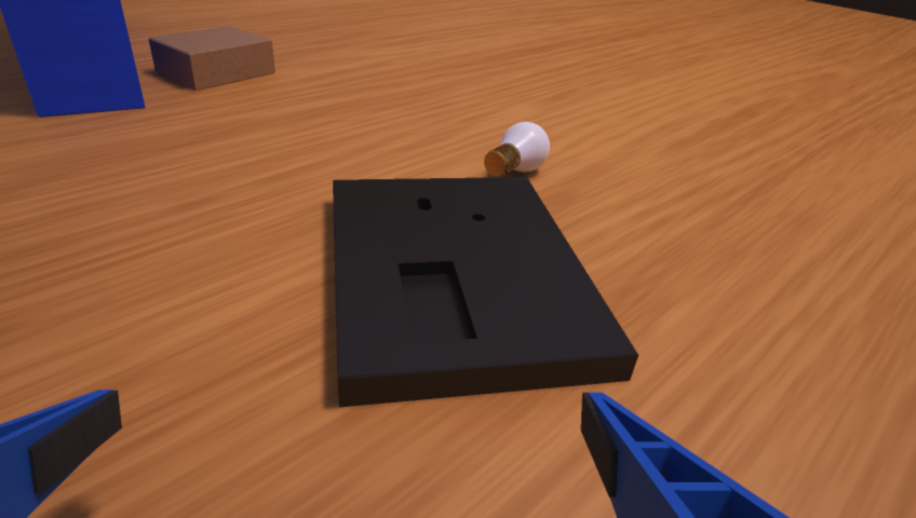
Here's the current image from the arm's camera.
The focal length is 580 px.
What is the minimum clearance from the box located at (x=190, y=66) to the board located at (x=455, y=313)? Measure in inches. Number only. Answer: 6.0
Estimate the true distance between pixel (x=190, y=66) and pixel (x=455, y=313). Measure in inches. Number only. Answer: 9.5
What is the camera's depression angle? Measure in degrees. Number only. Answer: 34
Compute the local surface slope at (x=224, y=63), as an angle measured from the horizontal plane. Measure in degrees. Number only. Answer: 90
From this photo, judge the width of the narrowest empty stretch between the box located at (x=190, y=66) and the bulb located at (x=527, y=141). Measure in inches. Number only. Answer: 6.9
